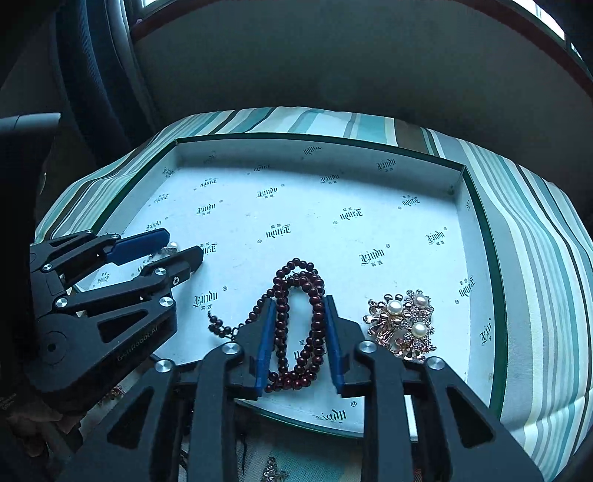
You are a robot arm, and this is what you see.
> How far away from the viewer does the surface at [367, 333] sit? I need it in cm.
~11.6 centimetres
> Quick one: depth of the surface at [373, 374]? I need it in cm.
~6.5 centimetres
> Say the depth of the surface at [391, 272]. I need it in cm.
~14.4 centimetres
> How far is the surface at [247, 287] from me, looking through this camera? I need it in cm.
~14.6 centimetres
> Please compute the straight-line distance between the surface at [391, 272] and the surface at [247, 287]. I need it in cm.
~9.7 centimetres
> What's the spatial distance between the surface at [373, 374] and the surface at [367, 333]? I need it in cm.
~5.3 centimetres
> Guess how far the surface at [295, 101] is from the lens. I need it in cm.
~55.2 centimetres
